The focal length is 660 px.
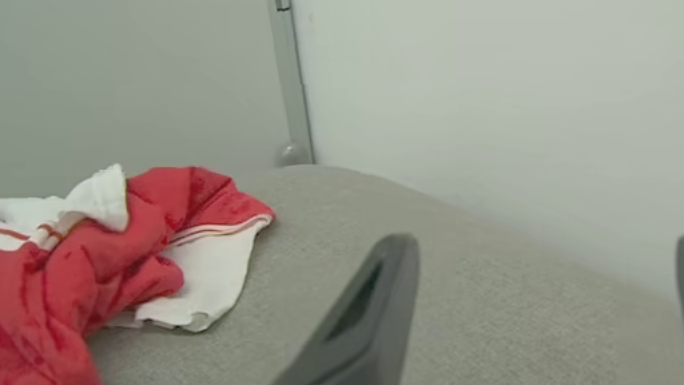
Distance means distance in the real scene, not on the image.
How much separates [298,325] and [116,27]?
575 millimetres

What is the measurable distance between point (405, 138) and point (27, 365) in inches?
21.54

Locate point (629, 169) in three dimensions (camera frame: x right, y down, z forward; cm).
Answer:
(26.1, -2.4, 56.5)

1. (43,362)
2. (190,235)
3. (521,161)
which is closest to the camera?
(43,362)

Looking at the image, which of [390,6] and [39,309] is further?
[390,6]

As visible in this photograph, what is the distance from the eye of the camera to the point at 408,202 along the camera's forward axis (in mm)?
586

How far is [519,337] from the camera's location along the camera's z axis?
375mm

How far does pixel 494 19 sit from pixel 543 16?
6.4cm

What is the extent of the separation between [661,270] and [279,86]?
24.27 inches

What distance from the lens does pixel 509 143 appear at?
2.261 feet

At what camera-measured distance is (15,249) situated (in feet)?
1.450

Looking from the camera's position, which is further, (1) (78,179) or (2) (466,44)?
(1) (78,179)

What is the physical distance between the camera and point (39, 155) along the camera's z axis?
85.3 cm

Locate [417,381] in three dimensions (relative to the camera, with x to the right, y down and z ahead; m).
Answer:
(0.039, 0.100, 0.347)

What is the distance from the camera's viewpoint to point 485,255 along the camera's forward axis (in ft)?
1.577

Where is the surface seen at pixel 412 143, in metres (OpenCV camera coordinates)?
(0.087, -0.062, 0.835)

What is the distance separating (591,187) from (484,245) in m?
0.182

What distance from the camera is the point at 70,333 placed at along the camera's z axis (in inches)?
14.42

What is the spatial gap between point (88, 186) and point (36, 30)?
40.0 cm

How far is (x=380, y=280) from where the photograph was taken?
0.098 metres

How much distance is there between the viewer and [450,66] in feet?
2.409

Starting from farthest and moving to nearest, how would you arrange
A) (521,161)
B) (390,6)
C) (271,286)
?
1. (390,6)
2. (521,161)
3. (271,286)

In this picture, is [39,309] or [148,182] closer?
[39,309]
